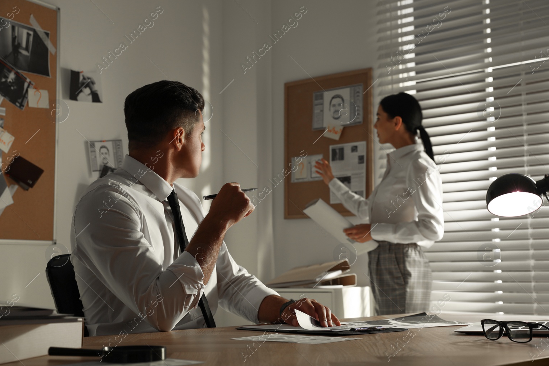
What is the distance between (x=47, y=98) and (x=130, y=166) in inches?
56.1

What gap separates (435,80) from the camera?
3.34m

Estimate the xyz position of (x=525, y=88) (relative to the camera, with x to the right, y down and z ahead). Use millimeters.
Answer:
(1435, -538, 3004)

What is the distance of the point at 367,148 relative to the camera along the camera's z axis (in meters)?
3.45

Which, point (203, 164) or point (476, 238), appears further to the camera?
point (203, 164)

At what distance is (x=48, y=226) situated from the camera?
8.52 feet

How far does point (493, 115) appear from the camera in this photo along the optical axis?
3.10 m

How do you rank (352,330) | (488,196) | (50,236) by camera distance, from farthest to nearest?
1. (50,236)
2. (488,196)
3. (352,330)

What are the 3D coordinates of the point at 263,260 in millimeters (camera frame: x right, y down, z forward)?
(-80, 544, 3681)

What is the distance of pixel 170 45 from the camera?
11.5ft

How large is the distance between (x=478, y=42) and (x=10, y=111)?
2.64 meters

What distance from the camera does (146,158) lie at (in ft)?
4.94

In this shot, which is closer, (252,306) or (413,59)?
(252,306)

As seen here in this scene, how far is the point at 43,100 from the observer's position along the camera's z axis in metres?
2.61

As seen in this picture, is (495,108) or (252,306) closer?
(252,306)

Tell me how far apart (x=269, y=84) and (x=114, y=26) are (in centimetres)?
125

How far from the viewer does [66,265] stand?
4.46 feet

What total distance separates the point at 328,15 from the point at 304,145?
942 mm

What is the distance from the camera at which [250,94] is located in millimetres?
3787

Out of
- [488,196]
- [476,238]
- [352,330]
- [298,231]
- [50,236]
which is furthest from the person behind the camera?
[298,231]

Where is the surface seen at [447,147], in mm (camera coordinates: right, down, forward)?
(1072, -219, 3247)

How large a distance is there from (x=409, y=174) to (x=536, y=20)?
133 centimetres

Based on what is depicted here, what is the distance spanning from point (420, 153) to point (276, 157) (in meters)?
1.41
